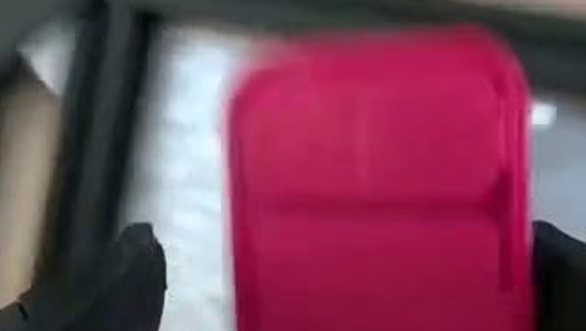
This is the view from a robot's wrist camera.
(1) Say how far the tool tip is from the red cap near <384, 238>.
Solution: 1.8 centimeters
